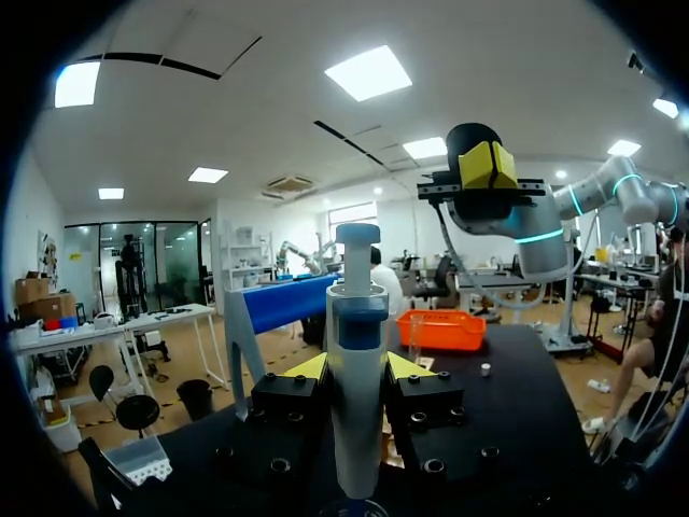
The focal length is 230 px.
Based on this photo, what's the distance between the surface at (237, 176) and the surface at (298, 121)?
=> 189.7 cm
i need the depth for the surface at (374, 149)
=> 305.9 cm
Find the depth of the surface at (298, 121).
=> 214.9 cm
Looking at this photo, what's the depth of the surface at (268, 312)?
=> 33.5 cm
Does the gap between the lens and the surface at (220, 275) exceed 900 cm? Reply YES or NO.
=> NO
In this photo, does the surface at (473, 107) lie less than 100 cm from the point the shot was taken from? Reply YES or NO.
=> NO
